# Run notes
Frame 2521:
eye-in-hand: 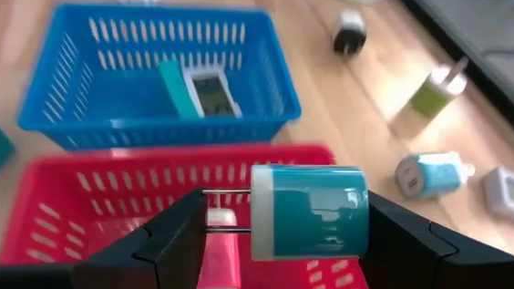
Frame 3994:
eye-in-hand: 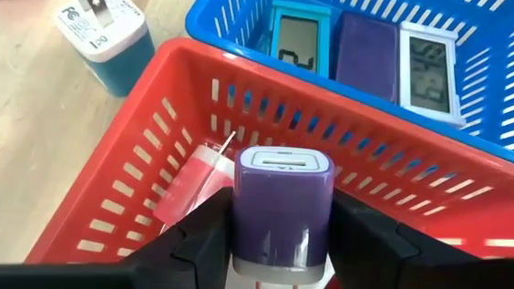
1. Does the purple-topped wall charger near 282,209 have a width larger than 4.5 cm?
no
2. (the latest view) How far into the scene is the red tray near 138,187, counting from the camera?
approximately 11.2 cm
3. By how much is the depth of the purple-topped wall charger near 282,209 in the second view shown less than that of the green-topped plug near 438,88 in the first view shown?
17.6 cm
